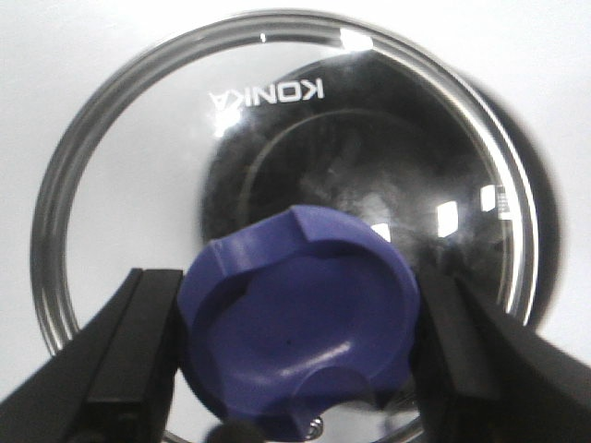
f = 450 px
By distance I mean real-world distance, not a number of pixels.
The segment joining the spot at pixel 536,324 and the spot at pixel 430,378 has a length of 13.8 cm.
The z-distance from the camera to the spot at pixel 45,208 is 17.5 cm.
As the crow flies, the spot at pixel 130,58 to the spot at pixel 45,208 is 15.4 cm.
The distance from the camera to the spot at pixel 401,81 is 21.6 cm.
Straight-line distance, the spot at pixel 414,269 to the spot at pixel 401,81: 9.0 cm.
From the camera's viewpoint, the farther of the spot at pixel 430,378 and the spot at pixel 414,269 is the spot at pixel 414,269.
